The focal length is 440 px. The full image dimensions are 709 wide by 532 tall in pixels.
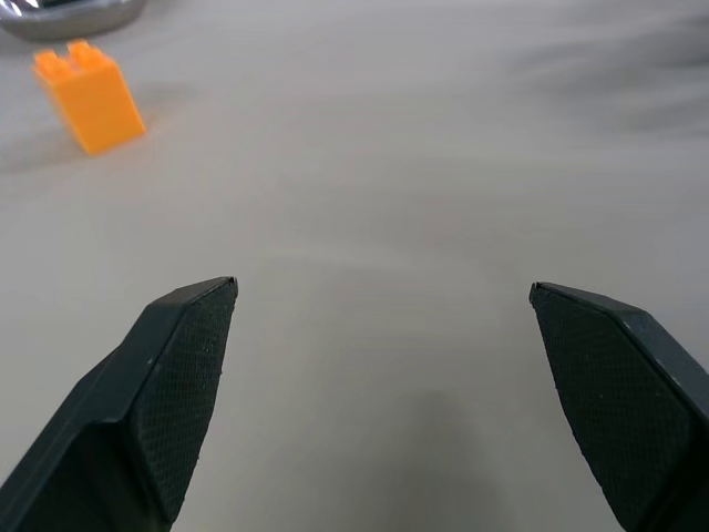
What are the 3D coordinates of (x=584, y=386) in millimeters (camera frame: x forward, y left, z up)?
(78, -42, -21)

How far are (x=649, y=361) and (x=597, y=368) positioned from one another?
11mm

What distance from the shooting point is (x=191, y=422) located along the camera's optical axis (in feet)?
0.238

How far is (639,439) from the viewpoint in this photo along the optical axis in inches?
2.53

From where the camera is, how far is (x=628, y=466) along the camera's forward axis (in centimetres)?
6.6

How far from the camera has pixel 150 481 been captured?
6.1cm

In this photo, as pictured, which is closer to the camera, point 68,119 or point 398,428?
point 398,428

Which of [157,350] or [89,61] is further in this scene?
[89,61]

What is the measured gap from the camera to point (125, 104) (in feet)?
0.813

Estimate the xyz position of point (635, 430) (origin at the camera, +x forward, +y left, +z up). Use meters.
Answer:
(0.065, -0.043, -0.025)

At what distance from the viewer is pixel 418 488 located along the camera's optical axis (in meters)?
0.089

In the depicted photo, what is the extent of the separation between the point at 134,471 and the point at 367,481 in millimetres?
48

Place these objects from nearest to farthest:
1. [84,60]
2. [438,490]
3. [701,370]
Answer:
[701,370] < [438,490] < [84,60]

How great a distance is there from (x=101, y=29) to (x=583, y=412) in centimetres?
49.6

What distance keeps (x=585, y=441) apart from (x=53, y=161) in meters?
0.290

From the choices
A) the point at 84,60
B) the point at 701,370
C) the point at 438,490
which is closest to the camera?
the point at 701,370

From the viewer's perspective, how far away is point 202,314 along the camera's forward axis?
3.15 inches

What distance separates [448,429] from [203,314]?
2.42 inches

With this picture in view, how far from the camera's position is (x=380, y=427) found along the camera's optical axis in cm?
10.4

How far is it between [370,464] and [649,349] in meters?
0.059

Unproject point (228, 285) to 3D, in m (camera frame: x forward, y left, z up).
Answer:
(0.097, 0.028, -0.004)

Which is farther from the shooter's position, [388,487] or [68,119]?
[68,119]

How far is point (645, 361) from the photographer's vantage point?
6.5 cm
